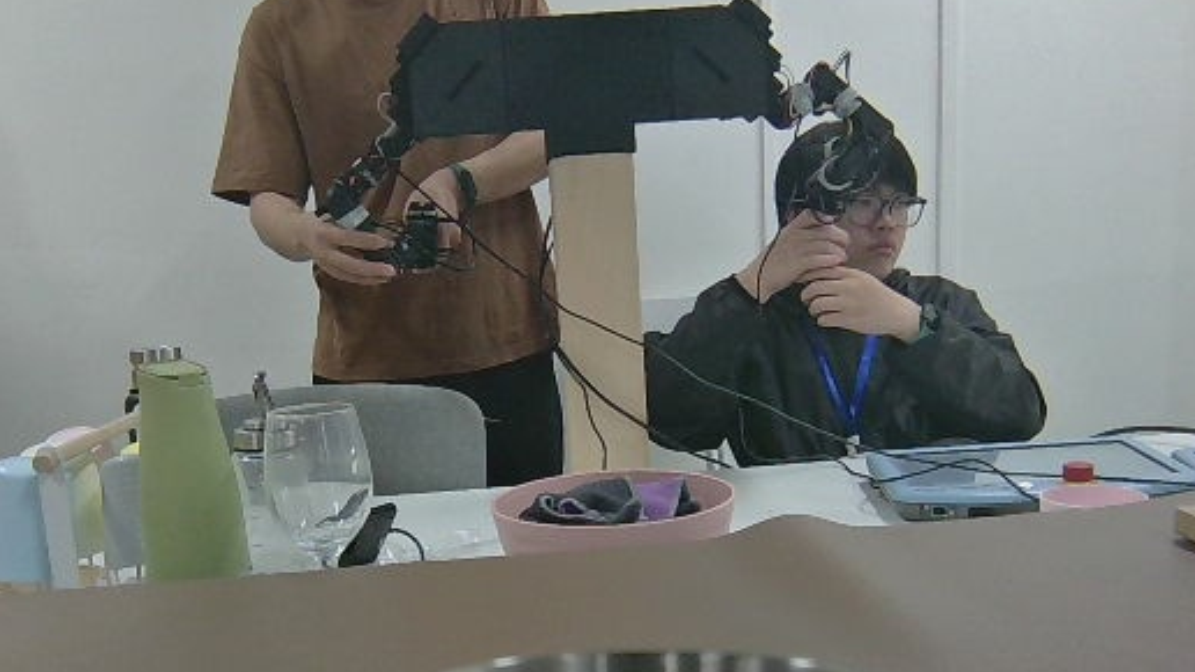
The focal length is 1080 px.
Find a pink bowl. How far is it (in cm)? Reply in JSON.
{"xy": [519, 534], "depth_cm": 80.2}
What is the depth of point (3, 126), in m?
2.40
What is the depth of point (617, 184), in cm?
123.7
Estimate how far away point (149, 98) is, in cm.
241.3
